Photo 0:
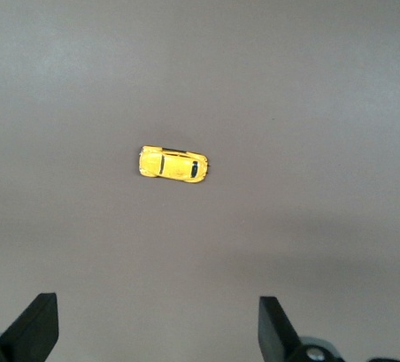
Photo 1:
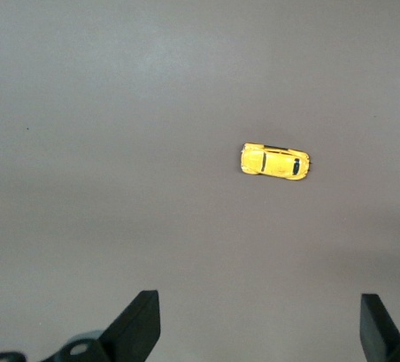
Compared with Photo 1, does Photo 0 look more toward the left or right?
Right
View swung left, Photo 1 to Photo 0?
No
